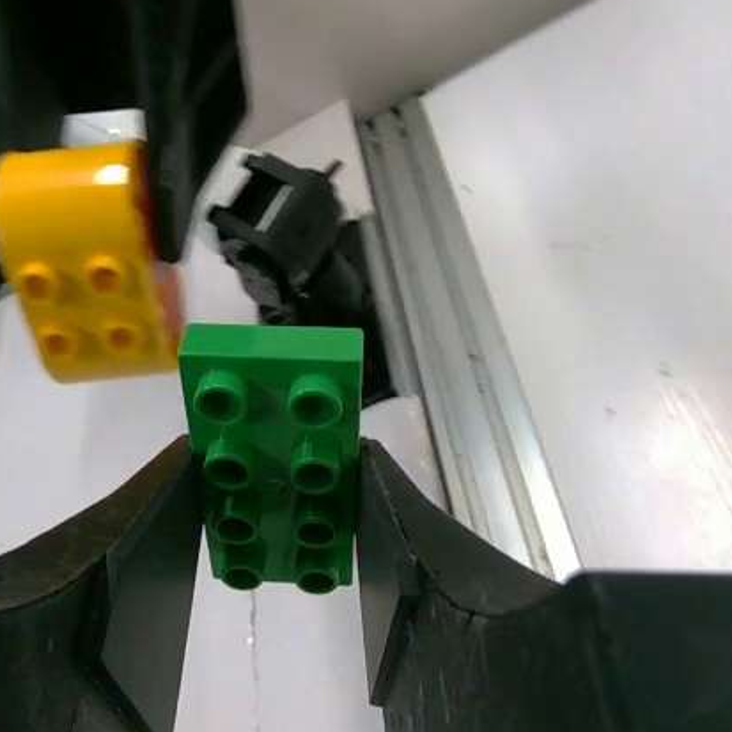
1. If this photo were rotated 180 degrees, would the large yellow lego at pixel (68, 210) end up left of centre?
[A] yes
[B] no
[B]
2. Which side of the green lego at pixel (273, 394), left or right as the camera sees it, would you poke so that it slides closer to the large yellow lego at pixel (68, 210)?
[A] right
[B] left
[A]
